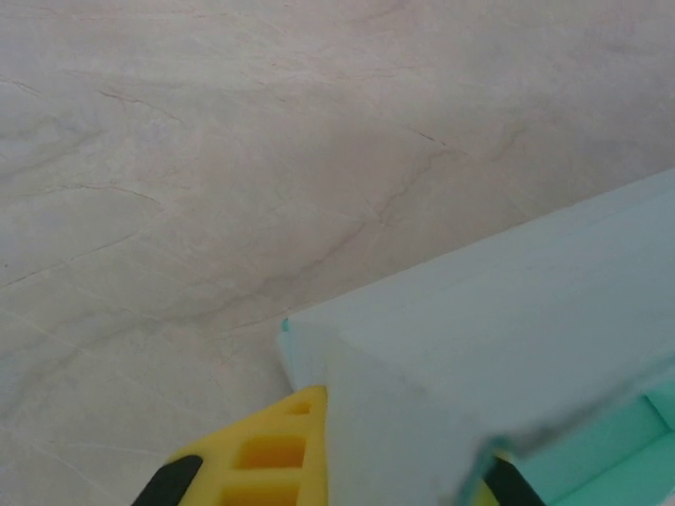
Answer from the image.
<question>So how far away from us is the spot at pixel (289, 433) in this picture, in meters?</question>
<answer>about 0.070 meters</answer>
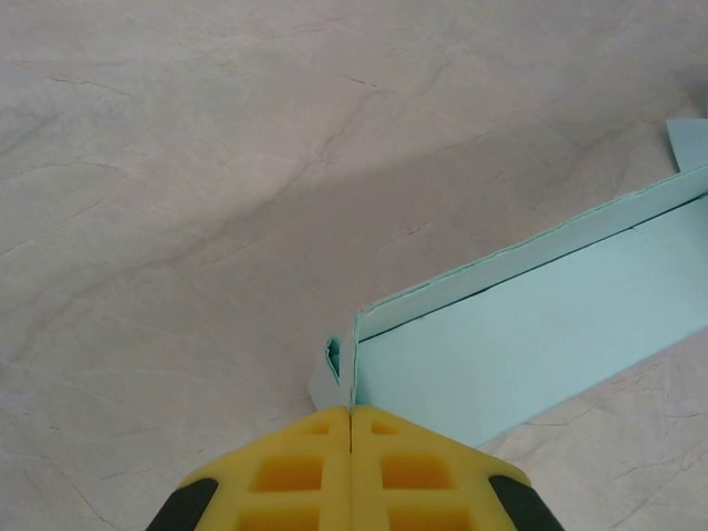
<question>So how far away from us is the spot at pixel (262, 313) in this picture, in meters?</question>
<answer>about 0.231 meters</answer>
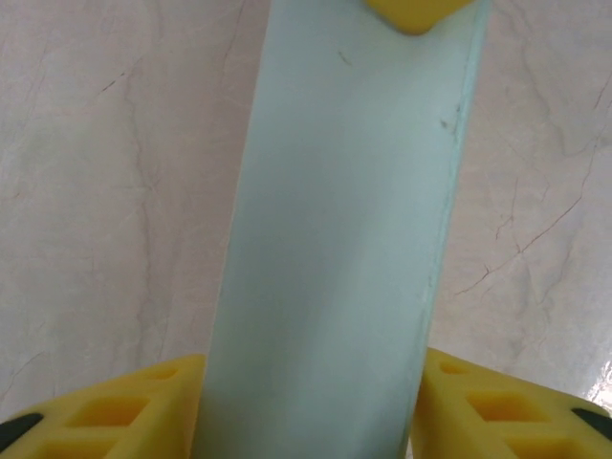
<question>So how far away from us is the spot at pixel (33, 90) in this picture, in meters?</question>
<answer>about 0.233 meters</answer>
